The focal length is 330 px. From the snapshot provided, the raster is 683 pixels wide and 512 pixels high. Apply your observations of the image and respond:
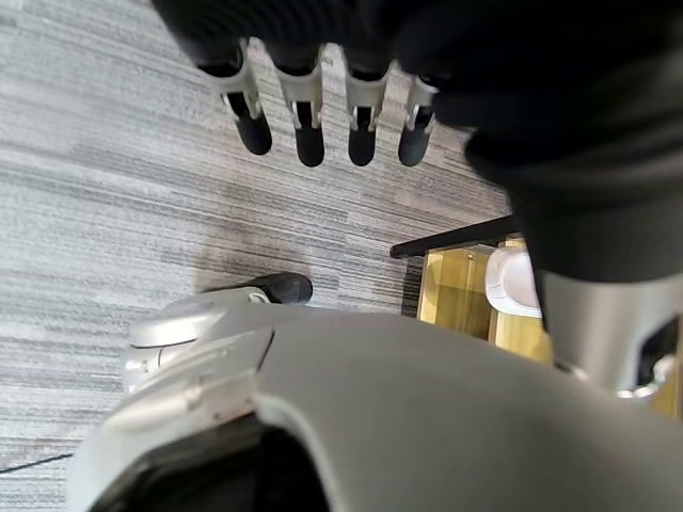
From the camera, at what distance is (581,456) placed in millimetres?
67

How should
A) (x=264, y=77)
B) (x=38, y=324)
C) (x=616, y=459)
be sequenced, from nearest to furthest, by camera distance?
(x=616, y=459), (x=38, y=324), (x=264, y=77)

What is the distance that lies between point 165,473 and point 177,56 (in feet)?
2.159

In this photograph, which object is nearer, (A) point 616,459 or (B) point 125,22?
(A) point 616,459

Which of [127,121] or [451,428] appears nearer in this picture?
[451,428]

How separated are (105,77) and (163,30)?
0.123 m

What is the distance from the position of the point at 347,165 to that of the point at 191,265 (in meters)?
0.337

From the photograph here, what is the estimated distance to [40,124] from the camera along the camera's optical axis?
1.577 ft

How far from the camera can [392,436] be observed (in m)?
0.075

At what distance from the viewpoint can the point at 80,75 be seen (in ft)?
1.633

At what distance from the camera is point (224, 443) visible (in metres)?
0.085

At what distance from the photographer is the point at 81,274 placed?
19.59 inches

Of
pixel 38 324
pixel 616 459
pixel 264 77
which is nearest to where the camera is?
pixel 616 459

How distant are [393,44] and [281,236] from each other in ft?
1.808

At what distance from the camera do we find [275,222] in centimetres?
59.4

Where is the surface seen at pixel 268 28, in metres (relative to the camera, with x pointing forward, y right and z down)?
(0.074, -0.018, -0.055)

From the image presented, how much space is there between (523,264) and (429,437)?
395mm

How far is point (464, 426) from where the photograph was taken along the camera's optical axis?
76 mm

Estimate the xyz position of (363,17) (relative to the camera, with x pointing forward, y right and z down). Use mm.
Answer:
(65, 3, -50)

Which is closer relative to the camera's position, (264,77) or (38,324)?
(38,324)

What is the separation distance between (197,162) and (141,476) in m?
0.563

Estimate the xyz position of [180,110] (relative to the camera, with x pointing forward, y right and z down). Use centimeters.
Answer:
(54.4, -27.3, -26.9)

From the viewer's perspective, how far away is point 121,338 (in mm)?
514
